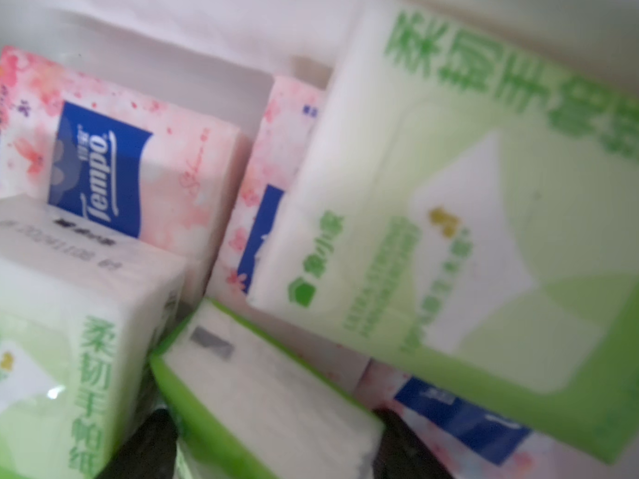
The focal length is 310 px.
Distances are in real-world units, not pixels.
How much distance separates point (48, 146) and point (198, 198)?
0.045m

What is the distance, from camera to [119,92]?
0.075 meters

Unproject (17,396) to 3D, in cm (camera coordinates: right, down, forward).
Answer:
(-6.7, 3.2, 5.9)

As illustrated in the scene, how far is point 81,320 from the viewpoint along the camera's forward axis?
56 mm

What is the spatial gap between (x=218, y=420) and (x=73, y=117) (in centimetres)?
8.1

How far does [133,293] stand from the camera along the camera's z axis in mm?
62

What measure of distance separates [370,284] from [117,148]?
7.3 cm

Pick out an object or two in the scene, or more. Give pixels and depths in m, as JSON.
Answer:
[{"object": "tilted green packet", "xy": [260, 392], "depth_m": 0.073}]

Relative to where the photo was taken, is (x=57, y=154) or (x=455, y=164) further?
(x=57, y=154)

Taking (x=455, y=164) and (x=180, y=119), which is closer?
(x=455, y=164)

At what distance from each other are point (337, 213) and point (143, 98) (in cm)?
6.4

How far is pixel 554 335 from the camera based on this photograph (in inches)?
2.14

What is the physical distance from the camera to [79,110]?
0.243 feet

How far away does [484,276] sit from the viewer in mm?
52

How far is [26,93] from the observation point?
2.89 inches

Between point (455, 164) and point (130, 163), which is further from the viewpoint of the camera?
point (130, 163)

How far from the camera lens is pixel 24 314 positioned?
0.181 feet

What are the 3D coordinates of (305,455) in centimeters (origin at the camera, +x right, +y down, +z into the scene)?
(-0.4, 4.5, 6.9)
